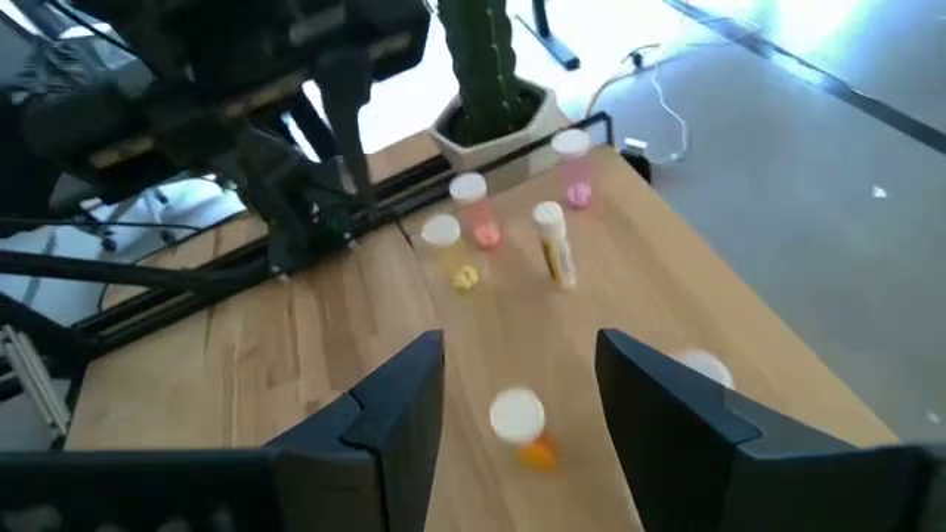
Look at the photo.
<question>Advance the TCP 2.1 in along its approach direction: would it remain short of the orange bottle @ (x=518, y=426)? True or false?</question>
<answer>true</answer>
